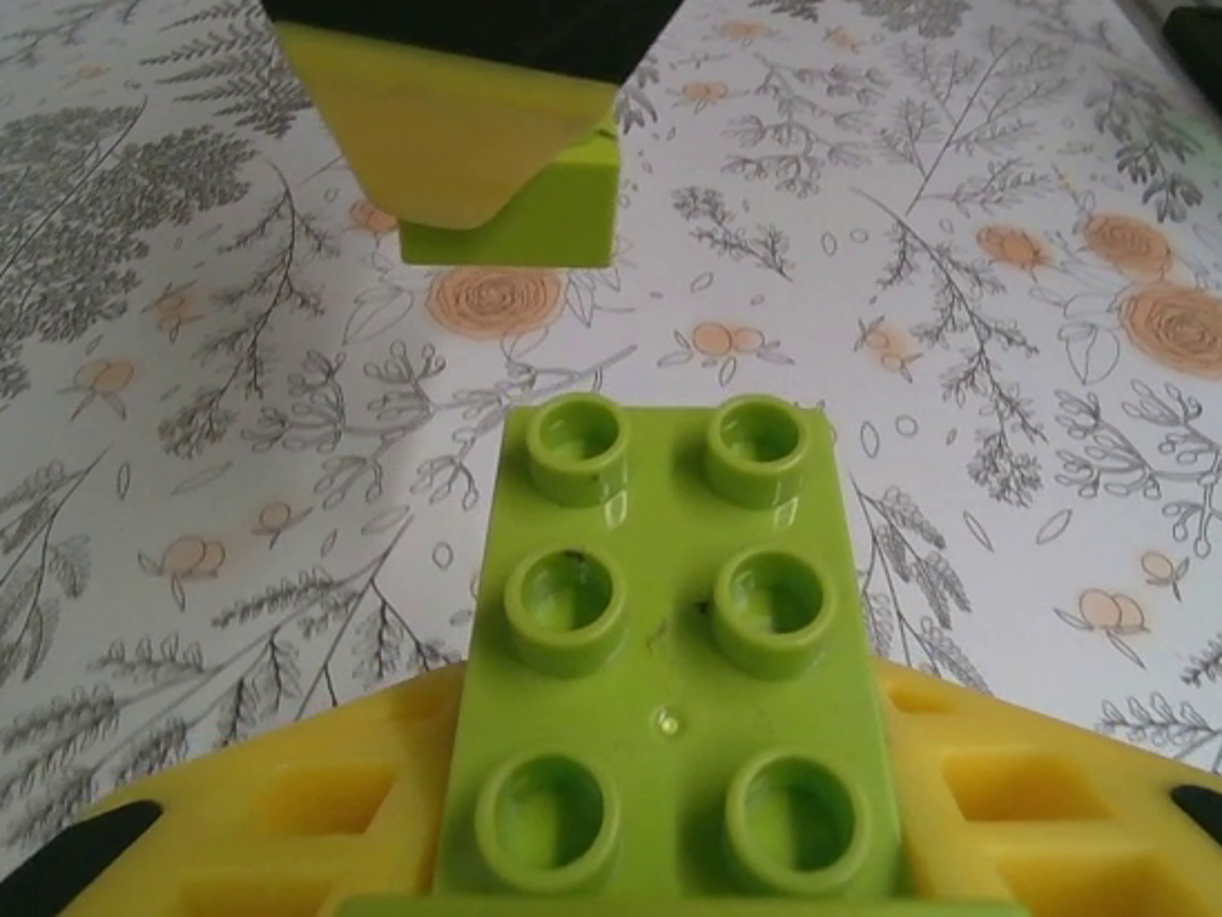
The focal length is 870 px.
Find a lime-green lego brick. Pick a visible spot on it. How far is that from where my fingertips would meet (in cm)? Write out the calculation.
Where the fingertips would meet: pixel (662, 703), depth: about 9.4 cm
Lime-green lego brick: pixel (670, 645), depth: about 6.6 cm
Ahead = object depth - fingertip depth = 6.6 - 9.4 = -2.8 cm
Right of the fingertips: about 0.0 cm
Down from the fingertips: about -1.4 cm
Distance = sqrt(ahead^2 + right^2 + down^2) = sqrt((-2.8)^2 + 0.0^2 + (-1.4)^2) = 3.1 cm
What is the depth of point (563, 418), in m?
0.082
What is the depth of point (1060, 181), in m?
0.301
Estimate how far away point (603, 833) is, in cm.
5.4
